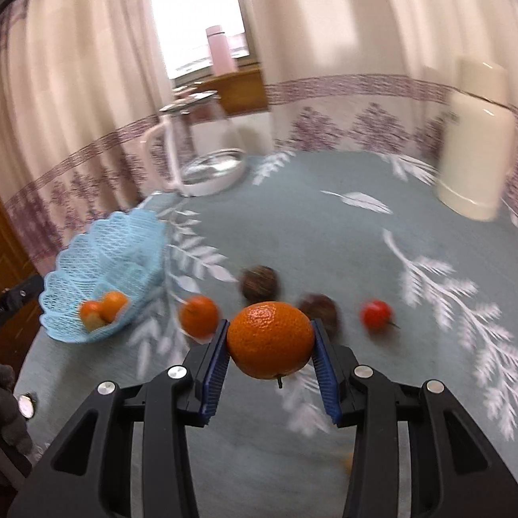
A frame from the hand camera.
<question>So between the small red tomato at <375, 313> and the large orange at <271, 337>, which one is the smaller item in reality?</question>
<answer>small red tomato</answer>
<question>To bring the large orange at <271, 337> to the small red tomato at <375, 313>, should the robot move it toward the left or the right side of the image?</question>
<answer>right</answer>
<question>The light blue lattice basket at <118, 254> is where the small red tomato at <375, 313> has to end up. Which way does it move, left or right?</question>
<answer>left</answer>
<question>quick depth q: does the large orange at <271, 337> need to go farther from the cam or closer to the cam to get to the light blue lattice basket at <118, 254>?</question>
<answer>farther</answer>
